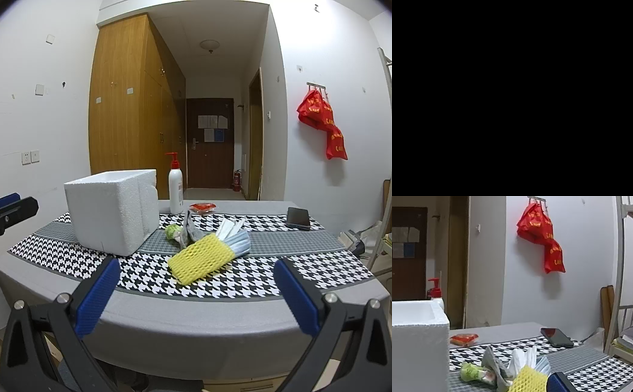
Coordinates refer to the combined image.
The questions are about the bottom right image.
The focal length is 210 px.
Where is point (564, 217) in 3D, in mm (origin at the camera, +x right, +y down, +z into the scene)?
(544, -742, 1928)

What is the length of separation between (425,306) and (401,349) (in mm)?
165

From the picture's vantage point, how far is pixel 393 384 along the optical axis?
0.243 metres

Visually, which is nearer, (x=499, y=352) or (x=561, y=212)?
(x=499, y=352)

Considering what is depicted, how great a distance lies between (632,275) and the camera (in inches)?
88.98

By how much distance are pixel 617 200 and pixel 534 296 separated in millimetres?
1095

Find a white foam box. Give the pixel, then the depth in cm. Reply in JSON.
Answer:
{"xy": [393, 358], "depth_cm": 23.9}

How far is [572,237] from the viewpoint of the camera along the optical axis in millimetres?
2006

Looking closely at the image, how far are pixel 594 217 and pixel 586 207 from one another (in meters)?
0.170

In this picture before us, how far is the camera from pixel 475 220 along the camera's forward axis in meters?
2.113

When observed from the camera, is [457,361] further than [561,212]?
No

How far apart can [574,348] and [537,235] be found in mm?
1186

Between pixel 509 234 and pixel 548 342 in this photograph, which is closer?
pixel 548 342

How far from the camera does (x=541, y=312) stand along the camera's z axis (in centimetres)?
191.0

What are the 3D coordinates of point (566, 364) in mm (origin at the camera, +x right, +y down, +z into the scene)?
(153, 183, 534)

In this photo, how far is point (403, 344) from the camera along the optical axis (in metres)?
0.244

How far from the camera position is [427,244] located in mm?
3723

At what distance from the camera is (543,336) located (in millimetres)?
751

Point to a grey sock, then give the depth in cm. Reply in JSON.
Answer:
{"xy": [493, 368], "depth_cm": 39.7}
